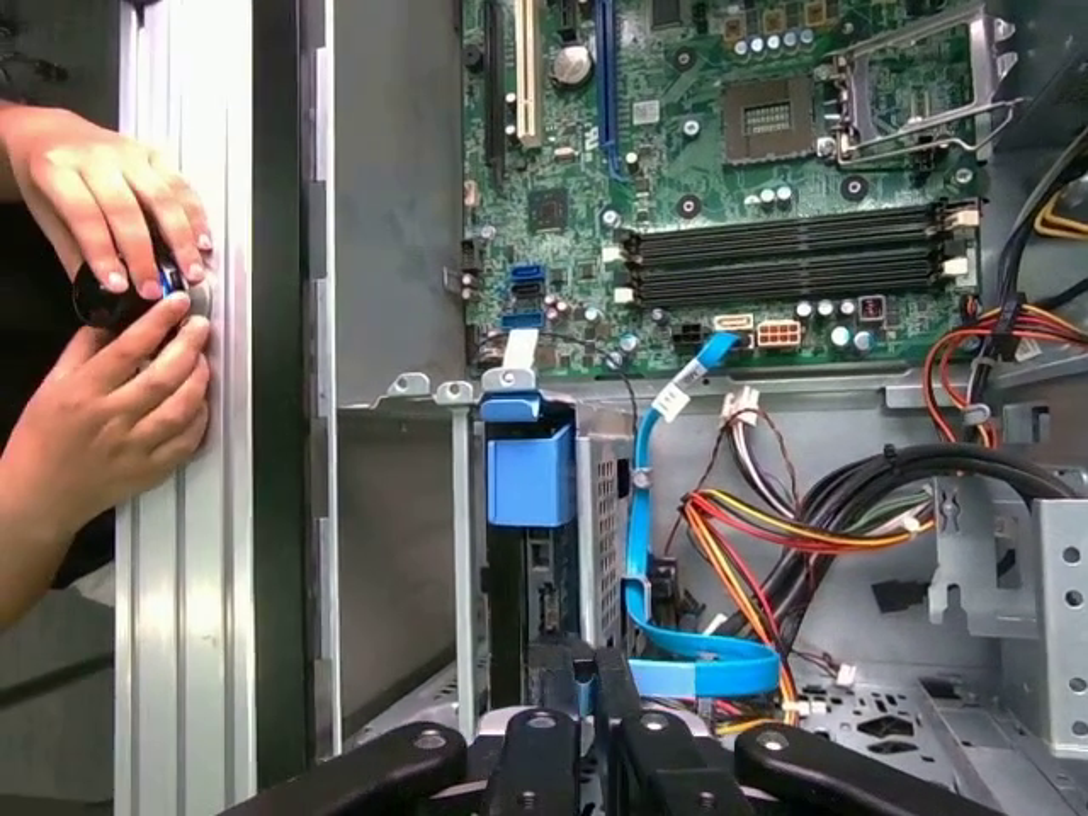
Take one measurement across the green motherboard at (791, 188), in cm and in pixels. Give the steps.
Physical size ≈ 24.5 cm
Edges: (466, 188), (983, 188)
Size in pixels = 983 - 466 = 517 px
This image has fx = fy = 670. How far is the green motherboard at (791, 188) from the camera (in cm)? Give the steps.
Depth = focal length * physical size / size in pixels = 670 * 24.5 / 517 = 31.8 cm
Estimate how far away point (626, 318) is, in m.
0.338
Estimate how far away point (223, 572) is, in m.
0.432
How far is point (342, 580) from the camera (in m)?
0.250
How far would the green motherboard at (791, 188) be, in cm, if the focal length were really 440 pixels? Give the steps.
Depth = focal length * physical size / size in pixels = 440 * 24.5 / 517 = 20.9 cm
